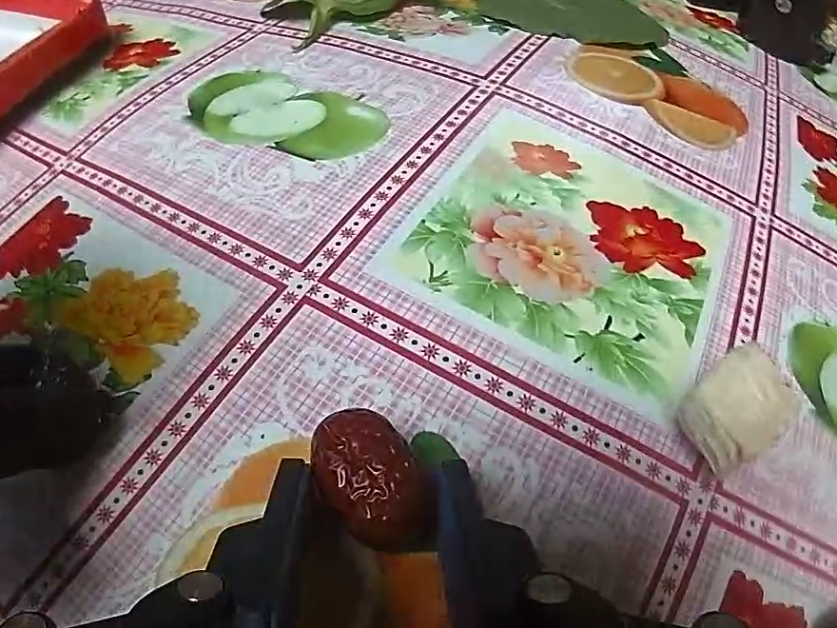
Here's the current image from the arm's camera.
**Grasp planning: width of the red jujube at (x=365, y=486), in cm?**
2 cm

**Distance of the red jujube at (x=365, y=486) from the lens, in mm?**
112 mm

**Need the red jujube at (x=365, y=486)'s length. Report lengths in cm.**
3 cm

